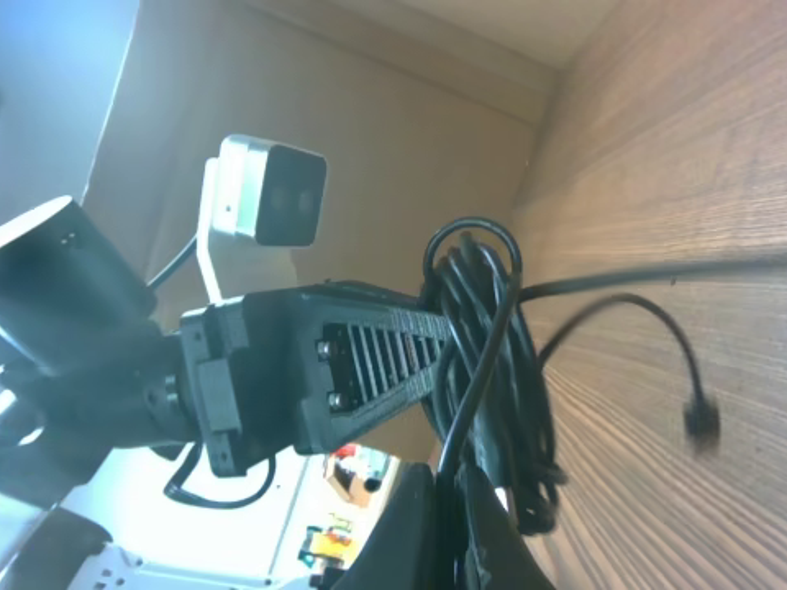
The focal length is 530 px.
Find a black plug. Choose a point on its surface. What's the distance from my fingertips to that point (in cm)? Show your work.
Where the fingertips would meet: pixel (447, 488), depth ≈ 9.5 cm
Black plug: pixel (700, 410), depth ≈ 31.7 cm
Forward = object depth - fingertip depth = 31.7 - 9.5 = 22.2 cm
Right of the fingertips ≈ 15.1 cm
Down from the fingertips ≈ 3.5 cm
Straight-line distance = sqrt(forward^2 + right^2 + down^2) = sqrt(22.2^2 + 15.1^2 + 3.5^2) = 27.1 cm
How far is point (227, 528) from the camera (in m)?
2.350
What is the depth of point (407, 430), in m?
0.991
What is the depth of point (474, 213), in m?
0.971
